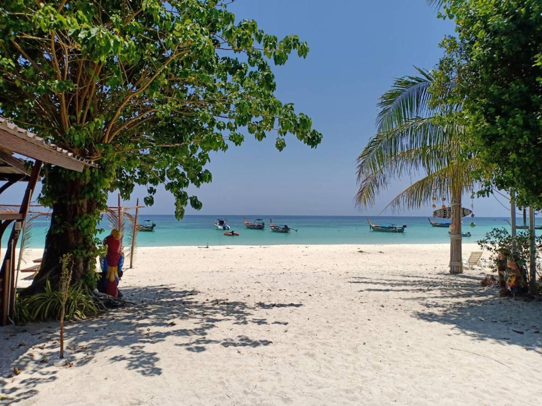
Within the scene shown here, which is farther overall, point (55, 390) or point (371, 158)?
point (371, 158)

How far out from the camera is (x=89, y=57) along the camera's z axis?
18.3ft

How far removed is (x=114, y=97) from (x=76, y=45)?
7.06 feet

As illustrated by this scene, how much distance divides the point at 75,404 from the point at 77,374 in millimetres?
696

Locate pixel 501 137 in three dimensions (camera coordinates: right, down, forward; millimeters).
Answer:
(3565, -1018, 5582)

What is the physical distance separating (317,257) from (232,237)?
2556 centimetres

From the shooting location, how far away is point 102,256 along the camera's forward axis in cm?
677

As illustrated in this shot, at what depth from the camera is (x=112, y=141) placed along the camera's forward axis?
6.73 m

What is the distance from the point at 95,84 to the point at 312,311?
5389mm

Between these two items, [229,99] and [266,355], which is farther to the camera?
[229,99]

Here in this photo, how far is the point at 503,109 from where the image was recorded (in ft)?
18.3

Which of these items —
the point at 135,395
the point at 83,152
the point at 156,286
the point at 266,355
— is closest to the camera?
the point at 135,395

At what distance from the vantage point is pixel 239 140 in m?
6.39

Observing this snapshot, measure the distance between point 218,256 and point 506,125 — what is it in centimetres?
1443

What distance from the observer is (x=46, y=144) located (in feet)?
13.0

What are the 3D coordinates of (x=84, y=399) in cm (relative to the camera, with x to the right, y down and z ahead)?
(-166, 175, 320)

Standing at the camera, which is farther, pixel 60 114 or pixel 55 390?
pixel 60 114

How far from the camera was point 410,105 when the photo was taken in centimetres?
976

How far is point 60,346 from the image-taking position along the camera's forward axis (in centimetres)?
446

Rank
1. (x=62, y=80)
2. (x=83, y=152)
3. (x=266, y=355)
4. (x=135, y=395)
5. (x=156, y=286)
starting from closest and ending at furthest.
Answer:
(x=135, y=395), (x=266, y=355), (x=62, y=80), (x=83, y=152), (x=156, y=286)

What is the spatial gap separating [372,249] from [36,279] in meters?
19.5

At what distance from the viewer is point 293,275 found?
36.6ft

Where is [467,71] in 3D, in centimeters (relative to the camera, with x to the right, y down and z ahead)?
(359, -241, 659)
